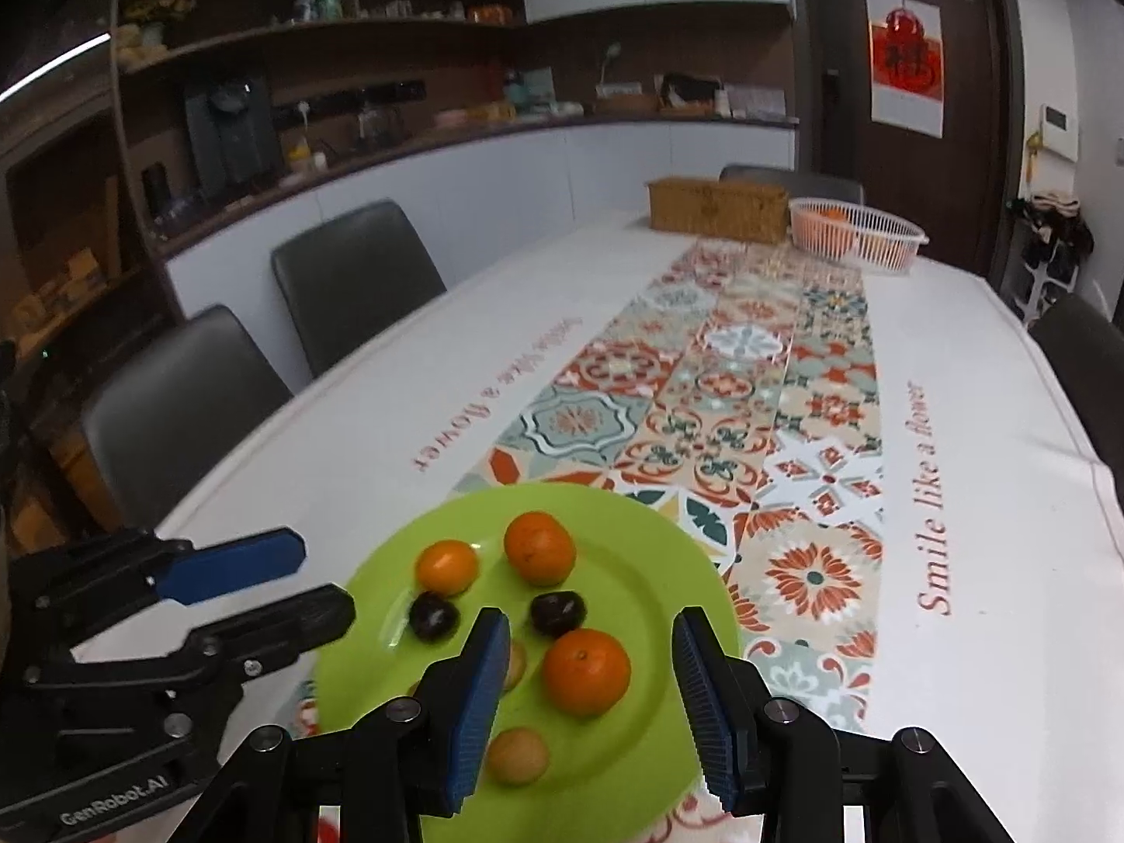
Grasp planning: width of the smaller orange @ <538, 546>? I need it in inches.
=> Around 1.6 in
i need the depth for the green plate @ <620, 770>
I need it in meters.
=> Around 0.178 m
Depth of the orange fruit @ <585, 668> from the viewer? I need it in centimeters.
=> Around 19.3 cm
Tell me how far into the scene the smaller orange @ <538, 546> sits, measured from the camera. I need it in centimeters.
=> Around 24.7 cm
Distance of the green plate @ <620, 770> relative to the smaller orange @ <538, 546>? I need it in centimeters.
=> Around 12.0 cm
